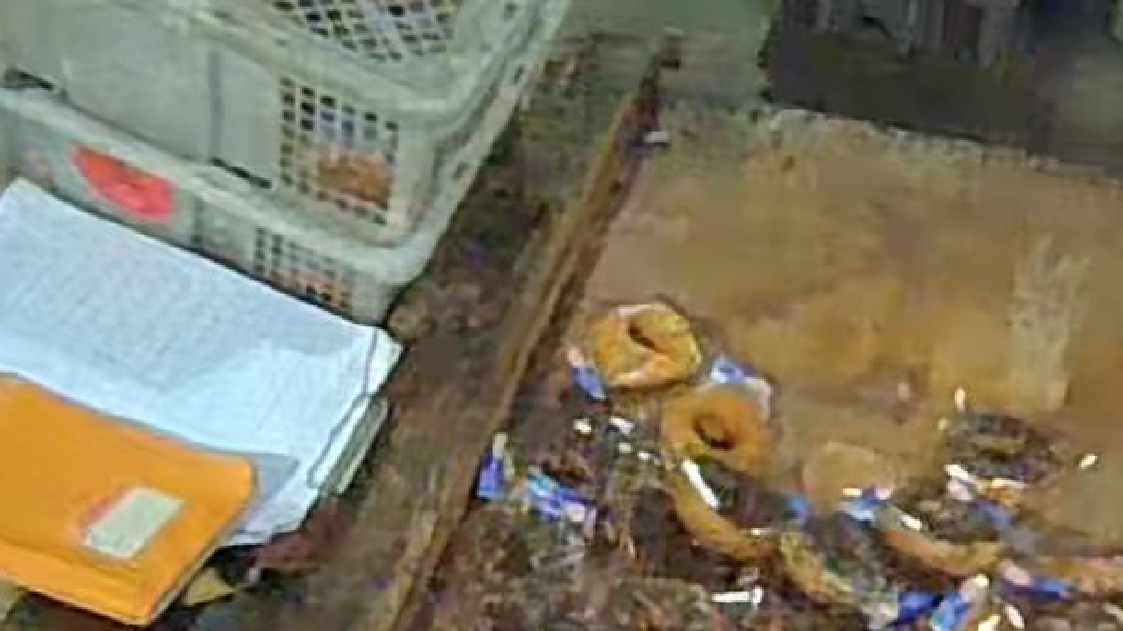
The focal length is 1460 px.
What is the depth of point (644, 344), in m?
1.150
